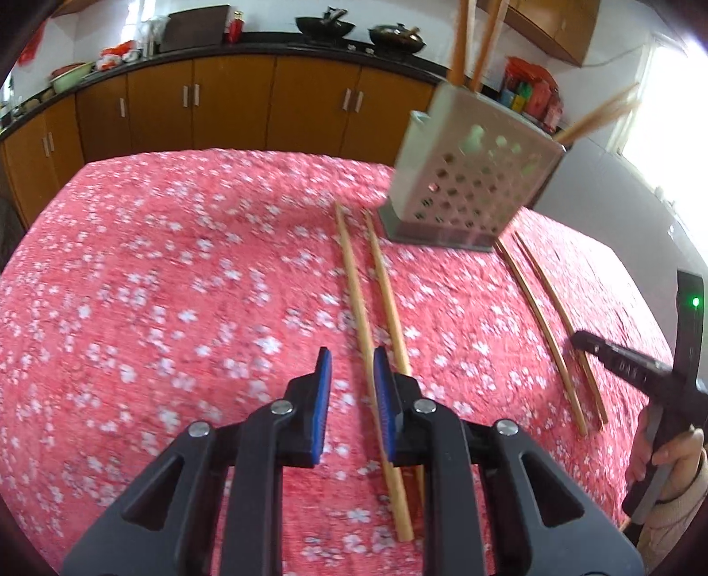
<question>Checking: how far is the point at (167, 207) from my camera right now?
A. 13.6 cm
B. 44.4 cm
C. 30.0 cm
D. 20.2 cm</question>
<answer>D</answer>
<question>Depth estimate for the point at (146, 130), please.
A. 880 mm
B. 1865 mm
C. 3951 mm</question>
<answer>A</answer>
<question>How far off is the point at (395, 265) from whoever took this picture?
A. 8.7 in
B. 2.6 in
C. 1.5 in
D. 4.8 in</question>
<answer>A</answer>
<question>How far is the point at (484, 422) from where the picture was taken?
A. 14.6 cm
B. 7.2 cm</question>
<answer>A</answer>
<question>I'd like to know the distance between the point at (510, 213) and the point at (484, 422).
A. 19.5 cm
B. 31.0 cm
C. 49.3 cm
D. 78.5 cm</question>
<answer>A</answer>
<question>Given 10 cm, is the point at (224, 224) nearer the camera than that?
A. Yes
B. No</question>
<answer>B</answer>
